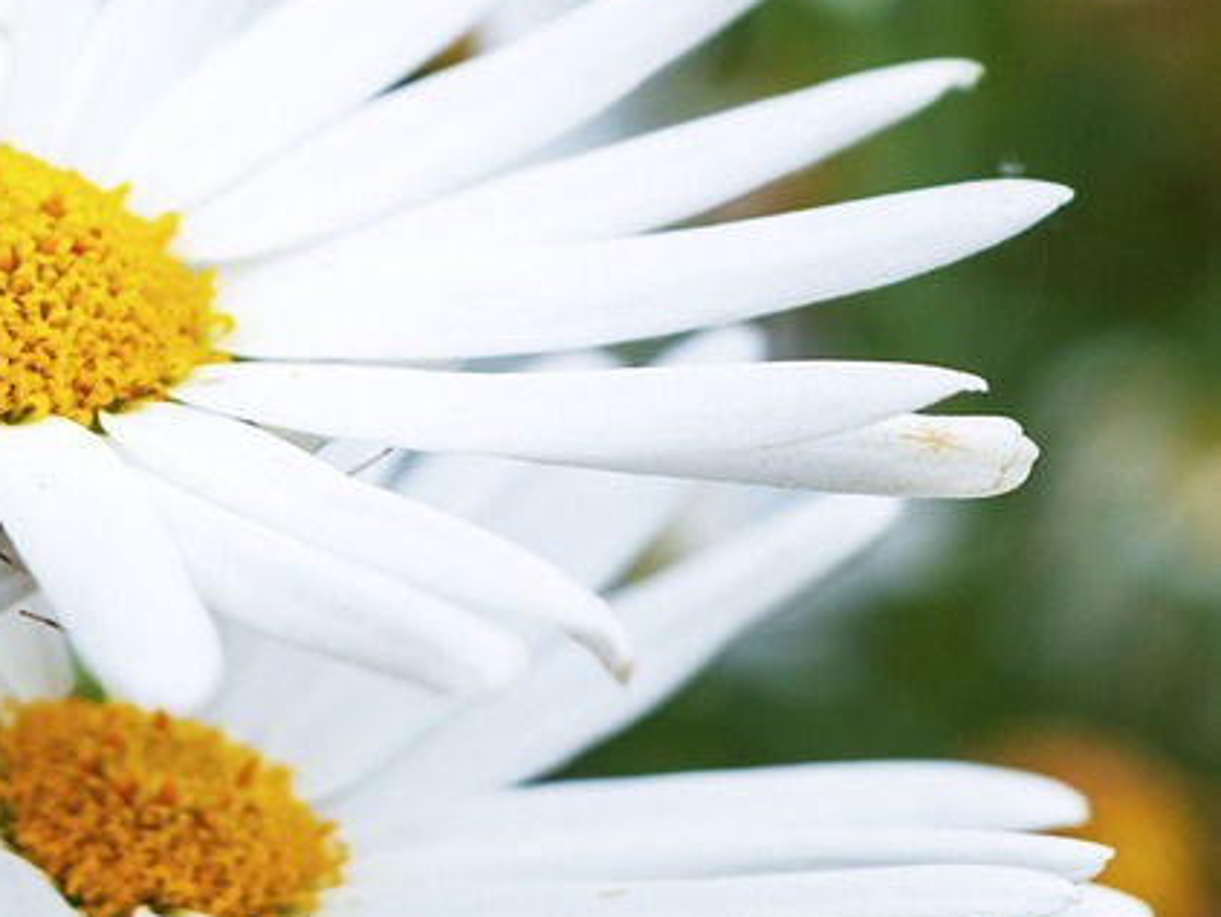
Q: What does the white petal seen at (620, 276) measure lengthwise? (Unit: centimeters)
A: about 2.7 cm
